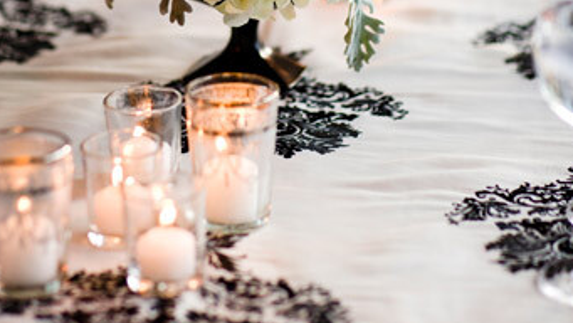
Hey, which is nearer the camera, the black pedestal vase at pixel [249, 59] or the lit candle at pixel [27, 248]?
the lit candle
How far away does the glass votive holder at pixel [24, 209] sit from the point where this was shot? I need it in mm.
868 mm
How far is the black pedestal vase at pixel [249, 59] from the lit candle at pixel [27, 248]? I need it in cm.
28.2 cm
